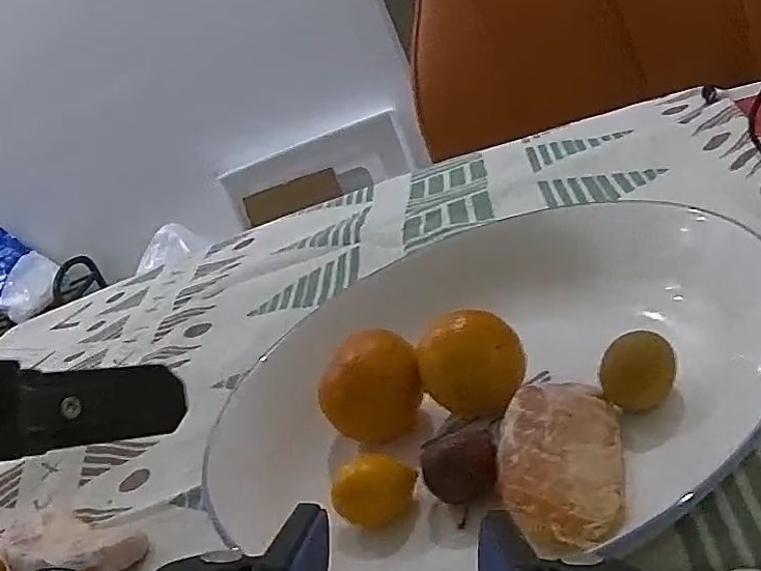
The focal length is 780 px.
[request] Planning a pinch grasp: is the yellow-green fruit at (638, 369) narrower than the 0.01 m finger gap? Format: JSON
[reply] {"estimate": false}
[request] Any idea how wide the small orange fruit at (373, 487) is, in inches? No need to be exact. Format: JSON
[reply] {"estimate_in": 1}
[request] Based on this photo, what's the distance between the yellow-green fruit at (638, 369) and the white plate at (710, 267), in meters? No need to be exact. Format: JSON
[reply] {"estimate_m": 0.05}
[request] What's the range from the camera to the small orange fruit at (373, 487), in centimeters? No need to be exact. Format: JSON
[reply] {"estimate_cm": 24}
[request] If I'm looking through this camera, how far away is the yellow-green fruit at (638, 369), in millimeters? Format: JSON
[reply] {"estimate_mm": 242}
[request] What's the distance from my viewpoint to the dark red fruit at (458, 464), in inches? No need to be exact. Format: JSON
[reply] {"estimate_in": 9}
